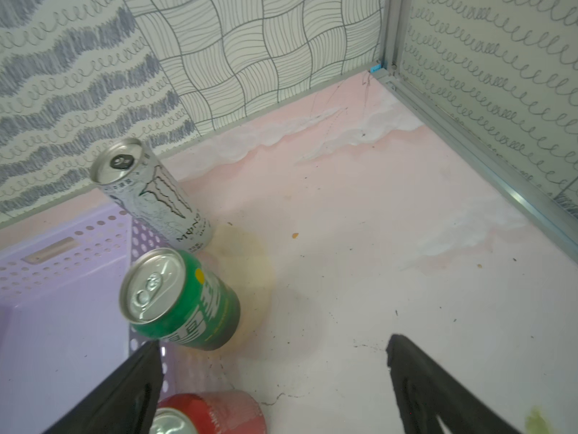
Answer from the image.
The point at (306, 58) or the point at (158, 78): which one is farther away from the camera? point at (306, 58)
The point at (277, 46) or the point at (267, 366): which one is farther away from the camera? point at (277, 46)
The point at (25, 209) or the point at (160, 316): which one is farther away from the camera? point at (25, 209)
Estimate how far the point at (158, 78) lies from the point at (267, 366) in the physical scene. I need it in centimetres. 41.6
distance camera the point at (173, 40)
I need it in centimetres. 34.5
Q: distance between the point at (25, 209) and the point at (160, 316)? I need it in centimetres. 53.4
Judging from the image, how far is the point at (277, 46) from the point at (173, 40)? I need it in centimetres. 16.7
